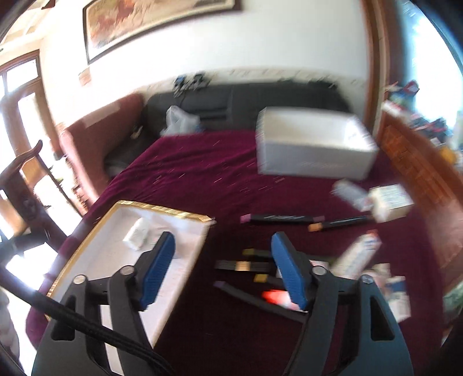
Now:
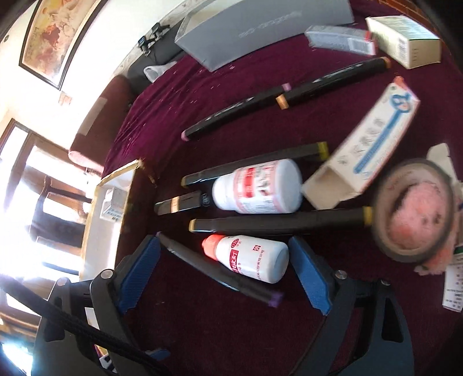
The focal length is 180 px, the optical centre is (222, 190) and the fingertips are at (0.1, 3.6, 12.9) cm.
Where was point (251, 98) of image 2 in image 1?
[299, 218]
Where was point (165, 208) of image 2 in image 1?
[228, 265]
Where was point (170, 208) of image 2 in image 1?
[234, 266]
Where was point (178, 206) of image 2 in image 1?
[246, 268]
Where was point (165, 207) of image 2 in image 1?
[229, 265]
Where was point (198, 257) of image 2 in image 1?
[261, 300]
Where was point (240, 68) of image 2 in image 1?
[286, 186]
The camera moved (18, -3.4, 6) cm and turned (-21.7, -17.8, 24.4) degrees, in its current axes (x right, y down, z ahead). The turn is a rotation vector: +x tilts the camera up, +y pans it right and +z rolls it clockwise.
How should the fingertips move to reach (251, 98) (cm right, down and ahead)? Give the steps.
In image 1: (299, 218)
Lens distortion: too large to triangulate
Depth by eye ≈ 17.4 cm
Right of the camera ≈ 3.1 cm
Down from the camera ≈ -10.0 cm
From the fingertips = (right, down, depth) − fingertips = (3.1, -10.0, 17.4) − (0.1, 3.6, 12.9) = (3.0, -13.6, 4.5) cm
Would closing now pinch that exact spot? no
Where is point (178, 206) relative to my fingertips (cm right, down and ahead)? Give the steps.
In image 1: (246, 268)
Lens distortion: small
Corrected for the turn = (246, 268) rotated by (21.7, 17.8, -24.4) degrees = (320, 172)
Shift in x = 320 − 178 = 142 px
Pixels from centre = 320 − 222 = 98 px
Depth = (focal length × move right − pixels from centre × move ahead) ÷ shift = (180 × 18 − 98 × 6) ÷ 142 = (3240 − 588) ÷ 142 = 2652 ÷ 142 = 18.7 cm
Right of the camera = (x − centre x) × depth ÷ focal length = (178 − 222) × 18.7 ÷ 180 = -4.6 cm
Down from the camera = (y − centre y) × depth ÷ focal length = (206 − 190) × 18.7 ÷ 180 = 1.7 cm
From the fingertips = (right, down, depth) − fingertips = (-4.6, 1.7, 18.7) − (0.1, 3.6, 12.9) = (-4.7, -1.9, 5.8) cm
Would closing now pinch that exact spot? no
